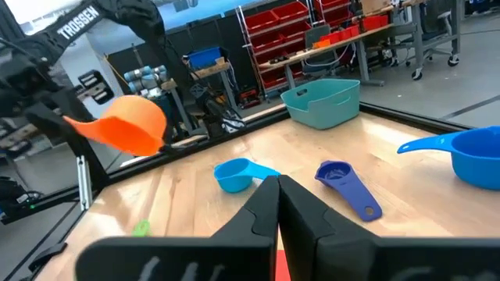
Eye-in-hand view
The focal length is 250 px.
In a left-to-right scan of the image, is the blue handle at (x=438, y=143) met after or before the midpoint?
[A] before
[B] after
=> [B]
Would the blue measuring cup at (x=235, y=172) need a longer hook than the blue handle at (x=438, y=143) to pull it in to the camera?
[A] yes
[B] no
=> [A]
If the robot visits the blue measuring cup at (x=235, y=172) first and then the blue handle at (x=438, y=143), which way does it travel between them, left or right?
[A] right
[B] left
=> [A]
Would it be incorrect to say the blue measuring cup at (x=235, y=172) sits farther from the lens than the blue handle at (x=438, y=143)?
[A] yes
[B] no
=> [B]
